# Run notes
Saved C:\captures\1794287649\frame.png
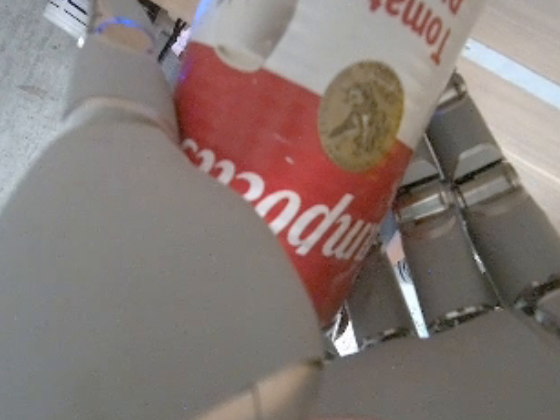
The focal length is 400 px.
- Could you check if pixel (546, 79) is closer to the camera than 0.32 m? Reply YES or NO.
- YES
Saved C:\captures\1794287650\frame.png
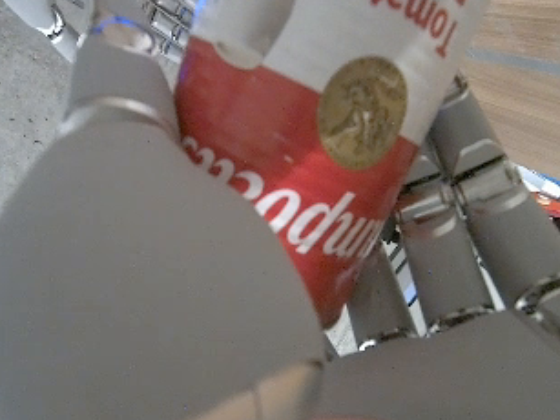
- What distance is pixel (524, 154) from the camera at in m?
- 0.543 m
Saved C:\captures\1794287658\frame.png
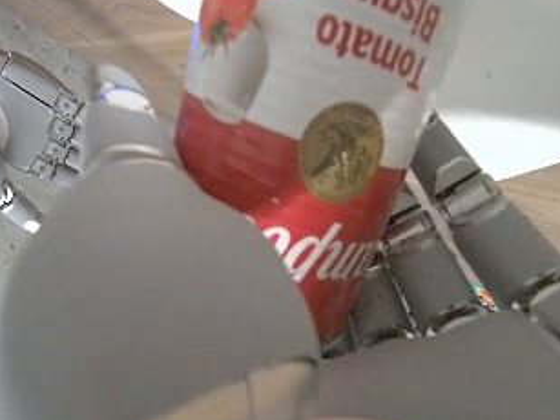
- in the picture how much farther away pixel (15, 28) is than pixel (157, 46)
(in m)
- 0.340 m
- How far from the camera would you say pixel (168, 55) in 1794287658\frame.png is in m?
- 0.413 m
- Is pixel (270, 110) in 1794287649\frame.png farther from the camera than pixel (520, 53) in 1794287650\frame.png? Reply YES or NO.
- NO
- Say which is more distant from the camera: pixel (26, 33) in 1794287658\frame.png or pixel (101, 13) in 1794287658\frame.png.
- pixel (26, 33) in 1794287658\frame.png
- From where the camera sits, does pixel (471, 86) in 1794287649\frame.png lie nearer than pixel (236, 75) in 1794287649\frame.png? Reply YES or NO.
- NO
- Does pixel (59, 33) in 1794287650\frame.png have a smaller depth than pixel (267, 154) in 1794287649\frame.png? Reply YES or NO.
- NO
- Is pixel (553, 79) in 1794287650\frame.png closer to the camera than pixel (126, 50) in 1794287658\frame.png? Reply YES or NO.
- YES
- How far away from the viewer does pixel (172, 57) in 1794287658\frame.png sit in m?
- 0.413 m
